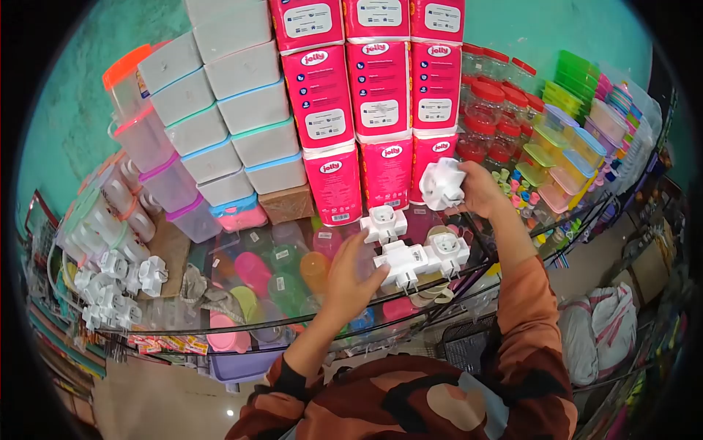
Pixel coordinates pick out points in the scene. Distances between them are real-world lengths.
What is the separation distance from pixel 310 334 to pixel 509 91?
69.8cm

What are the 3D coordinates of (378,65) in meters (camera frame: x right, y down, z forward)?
(0.025, -0.233, 0.262)

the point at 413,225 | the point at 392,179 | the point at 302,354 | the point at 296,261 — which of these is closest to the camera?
the point at 302,354

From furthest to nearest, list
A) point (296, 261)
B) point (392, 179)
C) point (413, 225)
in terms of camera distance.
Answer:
point (413, 225), point (296, 261), point (392, 179)

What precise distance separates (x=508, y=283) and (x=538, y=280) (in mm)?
54

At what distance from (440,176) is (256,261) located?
428 millimetres

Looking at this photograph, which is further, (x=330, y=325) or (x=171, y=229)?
(x=171, y=229)

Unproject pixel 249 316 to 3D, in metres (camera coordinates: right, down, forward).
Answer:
(-0.266, 0.213, 0.458)

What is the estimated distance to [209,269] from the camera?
0.408 metres

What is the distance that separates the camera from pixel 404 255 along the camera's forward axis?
1.208 feet

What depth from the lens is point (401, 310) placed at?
0.680 m

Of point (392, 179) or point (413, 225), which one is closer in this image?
point (392, 179)

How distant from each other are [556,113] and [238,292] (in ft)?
3.038

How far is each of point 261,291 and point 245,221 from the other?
17.9cm

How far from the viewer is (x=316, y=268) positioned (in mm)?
474

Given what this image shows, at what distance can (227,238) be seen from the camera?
50.8cm

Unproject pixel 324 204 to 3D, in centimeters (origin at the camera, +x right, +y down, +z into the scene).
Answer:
(-7.1, -4.4, 43.4)

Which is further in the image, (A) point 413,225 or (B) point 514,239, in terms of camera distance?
(A) point 413,225

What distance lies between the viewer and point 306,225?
567 mm

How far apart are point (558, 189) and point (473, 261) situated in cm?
37.9

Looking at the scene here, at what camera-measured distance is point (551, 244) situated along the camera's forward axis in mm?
723

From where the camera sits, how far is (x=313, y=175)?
382mm

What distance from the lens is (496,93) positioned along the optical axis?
38.6 cm
